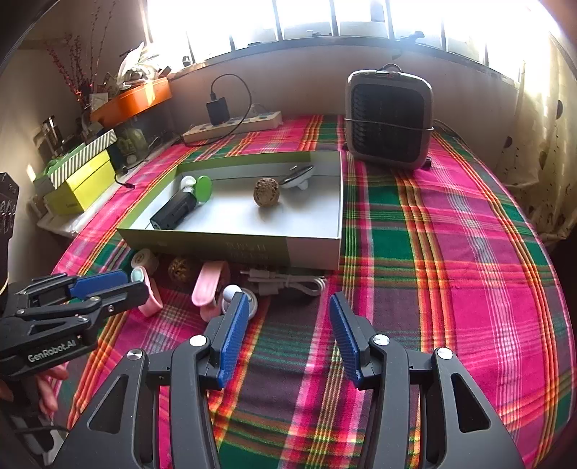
What distance separates the surface at <397, 281> from the camera (cm)? Reply in plain English.
It's about 15.5 centimeters away.
Can you tell me which is farther away, the surface at <453, 175> or the surface at <417, 118>? Reply in plain English.
It would be the surface at <453, 175>.
Judging from the image, how far is the surface at <232, 416> from the surface at <453, 175> (cm)? Reply in plain English.
Roughly 37.7 centimeters.
depth from camera for the surface at <232, 416>
I need it in cm. Reply in plain English.
Approximately 10.3 centimeters.
farther from camera: the surface at <162, 148> than the surface at <304, 266>? Reply YES or NO.
YES
